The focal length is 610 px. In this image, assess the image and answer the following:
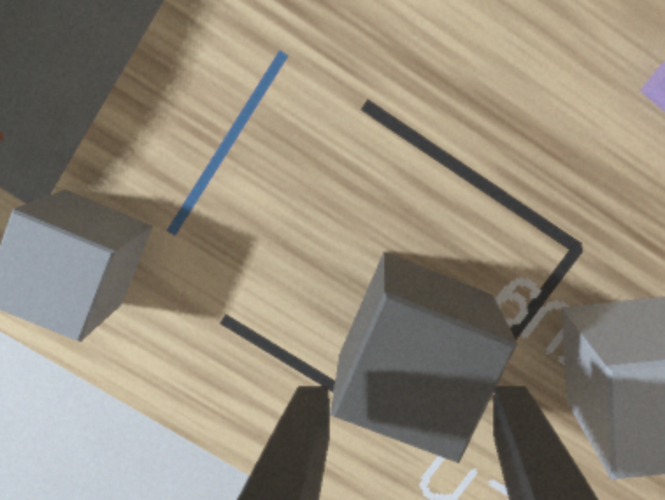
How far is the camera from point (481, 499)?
0.619ft

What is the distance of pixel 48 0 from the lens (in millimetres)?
157

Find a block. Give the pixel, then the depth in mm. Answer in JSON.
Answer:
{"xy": [421, 358], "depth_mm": 141}

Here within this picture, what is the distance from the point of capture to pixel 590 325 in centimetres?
15.5

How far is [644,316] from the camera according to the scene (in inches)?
6.12

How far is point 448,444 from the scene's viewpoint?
147 millimetres

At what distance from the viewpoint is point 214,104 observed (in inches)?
6.33

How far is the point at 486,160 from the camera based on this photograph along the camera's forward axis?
6.26 inches
